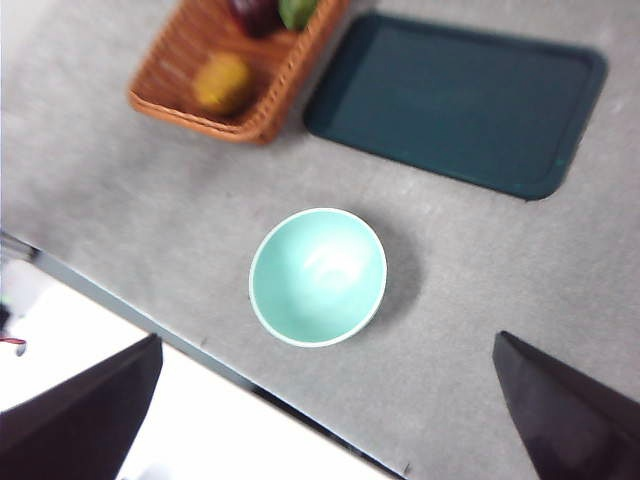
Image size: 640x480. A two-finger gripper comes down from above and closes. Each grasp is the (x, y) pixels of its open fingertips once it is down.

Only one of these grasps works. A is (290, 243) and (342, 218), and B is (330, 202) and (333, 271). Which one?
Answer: B

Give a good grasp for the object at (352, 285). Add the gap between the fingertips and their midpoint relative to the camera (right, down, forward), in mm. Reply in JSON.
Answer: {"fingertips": [[328, 276], [374, 221]], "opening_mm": 65, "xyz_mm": [21, 9, 403]}

